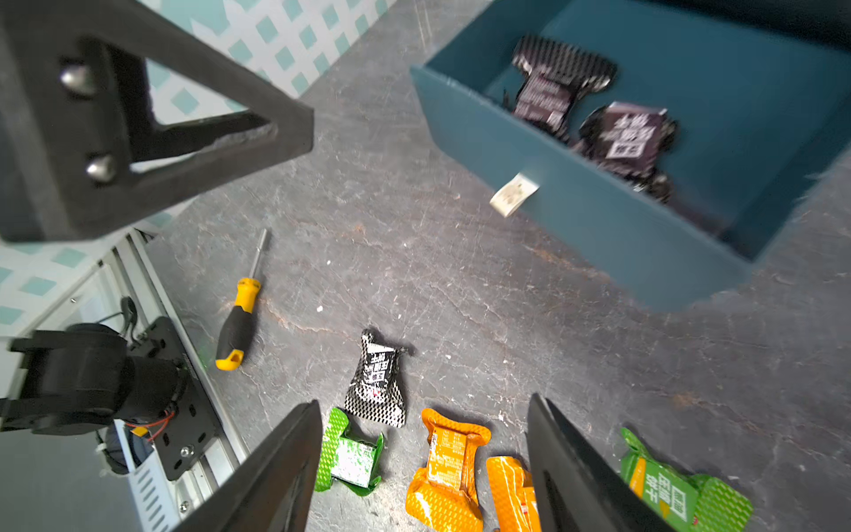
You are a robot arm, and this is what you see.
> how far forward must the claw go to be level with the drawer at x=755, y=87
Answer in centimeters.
14.5 centimeters
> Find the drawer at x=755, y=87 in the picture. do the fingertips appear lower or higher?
lower
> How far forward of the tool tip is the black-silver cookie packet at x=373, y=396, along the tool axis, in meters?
0.158 meters
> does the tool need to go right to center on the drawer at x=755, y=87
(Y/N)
Y
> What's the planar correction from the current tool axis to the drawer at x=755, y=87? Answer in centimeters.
right 20.4 centimeters and up 9.3 centimeters
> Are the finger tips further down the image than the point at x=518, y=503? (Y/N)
N
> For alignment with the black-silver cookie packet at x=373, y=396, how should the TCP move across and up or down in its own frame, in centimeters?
left 4.9 centimeters and down 17.4 centimeters
